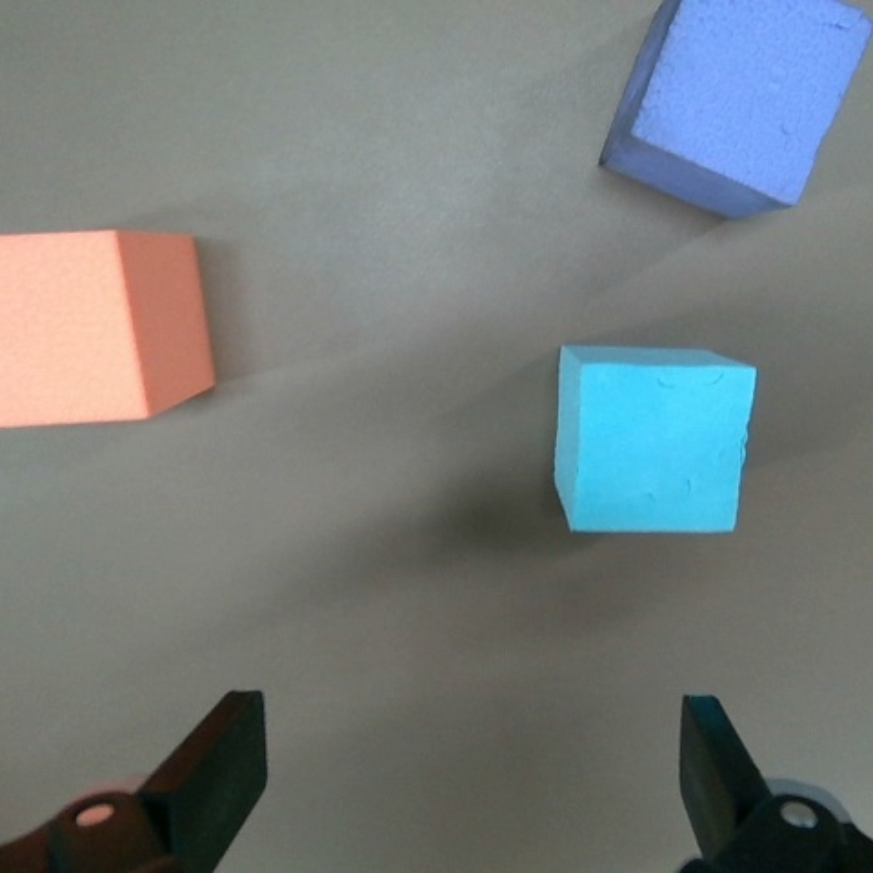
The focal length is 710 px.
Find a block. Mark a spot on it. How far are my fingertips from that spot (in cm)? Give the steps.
Where the fingertips would meet: pixel (476, 710), depth ≈ 16.4 cm
Block: pixel (64, 328), depth ≈ 21.7 cm
Forward = object depth − fingertip depth = 21.7 − 16.4 = 5.3 cm
Right of the fingertips ≈ -13.1 cm
Down from the fingertips ≈ -9.8 cm
Total distance = √(forward² + right² + down²) = √(5.3² + (-13.1)² + (-9.8)²) = 17.2 cm
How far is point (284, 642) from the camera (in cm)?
31.4
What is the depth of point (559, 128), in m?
0.270
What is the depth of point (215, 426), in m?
0.289
